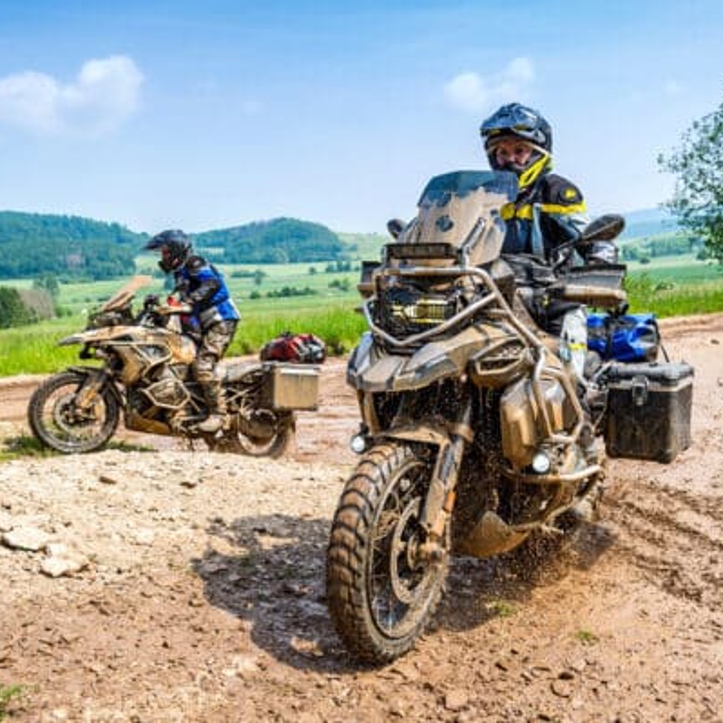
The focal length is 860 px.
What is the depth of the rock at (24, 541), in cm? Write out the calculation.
Endpoints: (0, 535), (49, 542)
True size ≈ 27.2 cm
Size in pixels = √((49 - 0)² + (542 - 535)²) = 49 px
Depth = focal length × true size / size in pixels = 860 × 27.2 / 49 = 477.4 cm
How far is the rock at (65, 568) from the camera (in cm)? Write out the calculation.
Endpoints: (39, 566), (86, 566)
True size ≈ 25.3 cm
Size in pixels = 86 - 39 = 47 px
Depth = focal length × true size / size in pixels = 860 × 25.3 / 47 = 462.9 cm
